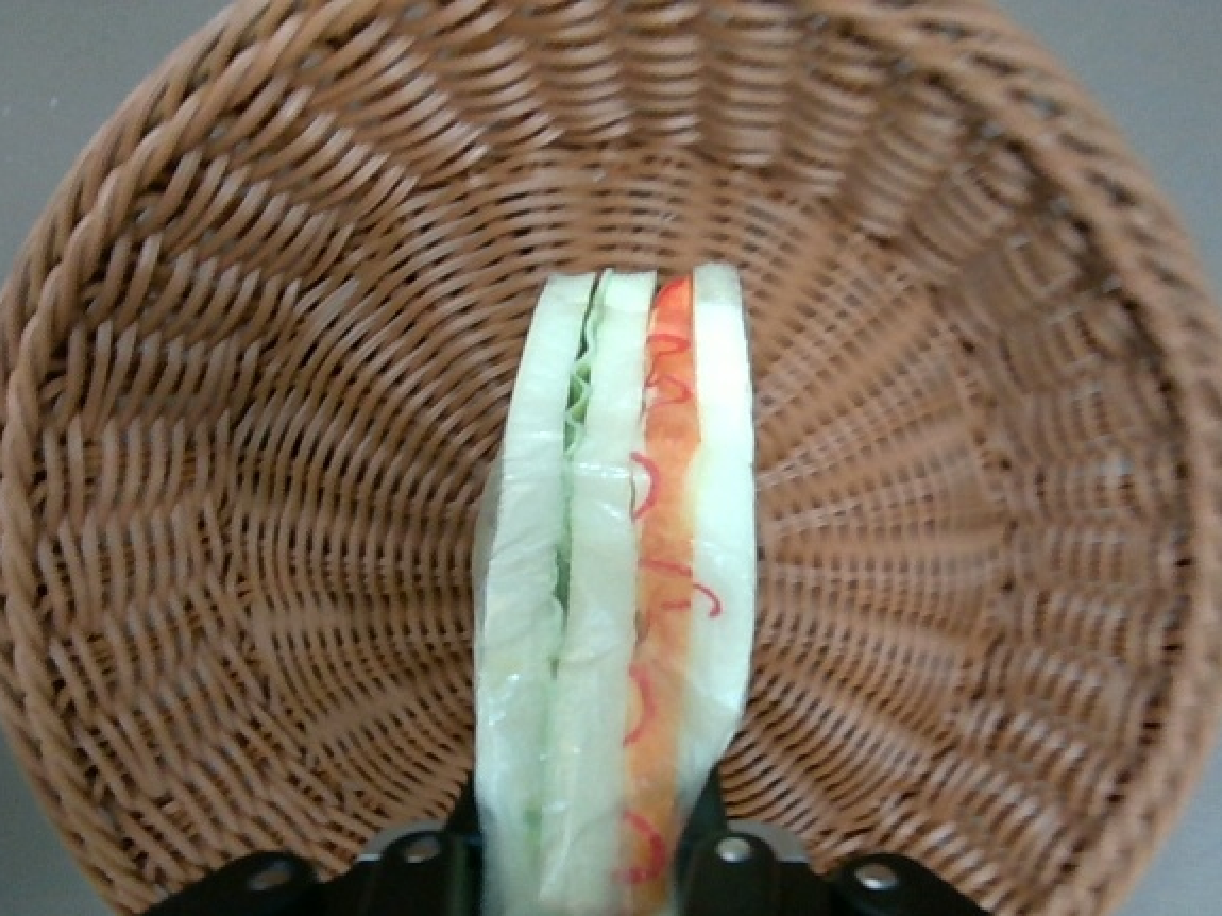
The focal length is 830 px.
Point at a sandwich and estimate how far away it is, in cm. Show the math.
Pixel: (619, 640)
Edges: (474, 641), (752, 642)
Size in pixels = √((752 - 474)² + (642 - 641)²) = 278 px
Real size ≈ 4.6 cm
Depth = focal length × real size / size in pixels = 830 × 4.6 / 278 = 13.7 cm
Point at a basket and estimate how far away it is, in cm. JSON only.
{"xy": [999, 426], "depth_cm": 22.3}
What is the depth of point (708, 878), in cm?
11.1
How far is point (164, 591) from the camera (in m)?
0.216
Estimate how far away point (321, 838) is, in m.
0.233
